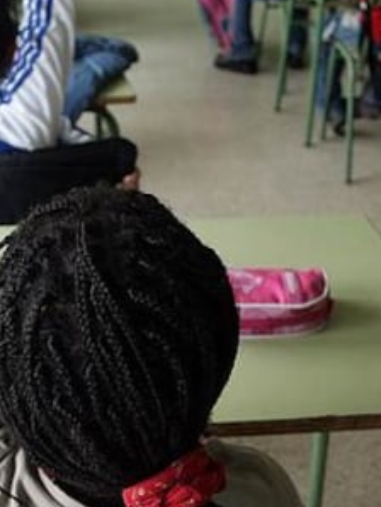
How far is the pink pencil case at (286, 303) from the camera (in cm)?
135.9
